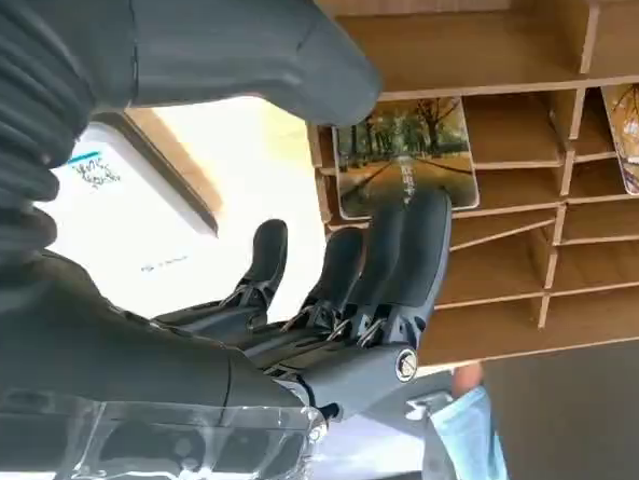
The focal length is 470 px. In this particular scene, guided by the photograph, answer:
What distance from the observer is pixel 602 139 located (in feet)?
0.653

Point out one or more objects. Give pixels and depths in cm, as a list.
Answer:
- tree-lined path [403,153]: 18.3 cm

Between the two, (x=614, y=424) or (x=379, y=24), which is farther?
(x=614, y=424)

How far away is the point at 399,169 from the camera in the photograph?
18.2 cm

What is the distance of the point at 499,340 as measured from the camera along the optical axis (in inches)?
9.73

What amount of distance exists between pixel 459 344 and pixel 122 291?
0.285m

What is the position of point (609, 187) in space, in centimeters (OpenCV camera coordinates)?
(13.6, -2.5, 20.4)

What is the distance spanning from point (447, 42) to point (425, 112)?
0.032 metres

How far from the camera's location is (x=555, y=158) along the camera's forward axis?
0.194m

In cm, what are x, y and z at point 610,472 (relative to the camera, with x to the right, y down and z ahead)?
(18.8, 15.1, 27.6)

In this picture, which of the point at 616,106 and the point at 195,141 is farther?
the point at 195,141

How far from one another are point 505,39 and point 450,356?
16.0cm

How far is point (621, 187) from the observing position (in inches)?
7.98

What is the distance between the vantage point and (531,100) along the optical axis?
0.698ft

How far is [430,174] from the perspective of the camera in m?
0.182

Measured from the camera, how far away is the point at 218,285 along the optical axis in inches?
16.71

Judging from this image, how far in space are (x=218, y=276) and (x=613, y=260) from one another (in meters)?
0.303
